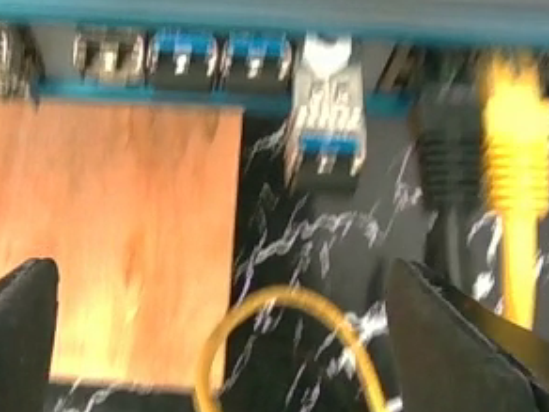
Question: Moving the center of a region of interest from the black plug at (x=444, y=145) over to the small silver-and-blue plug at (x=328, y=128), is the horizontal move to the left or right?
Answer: left

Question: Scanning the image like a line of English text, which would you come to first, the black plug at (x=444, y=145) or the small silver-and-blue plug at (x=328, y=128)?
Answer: the small silver-and-blue plug

